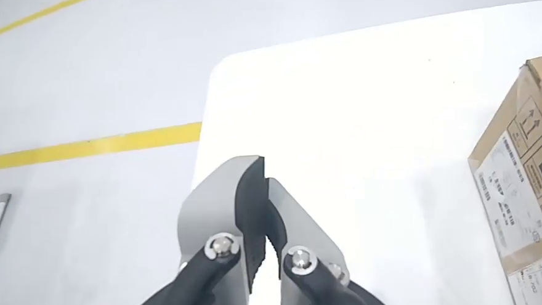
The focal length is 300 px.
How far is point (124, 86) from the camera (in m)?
1.579
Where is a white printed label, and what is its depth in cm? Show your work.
Pixel: (518, 223)
Opposite edges: (489, 152), (526, 246)
Apparent span = sqrt((526 - 489)**2 + (246 - 152)**2) = 101 px
Real span ~ 9.7 cm
Distance = focal length * real span / apparent span = 300 * 9.7 / 101 = 28.8 cm
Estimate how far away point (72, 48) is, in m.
1.875
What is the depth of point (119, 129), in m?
1.452
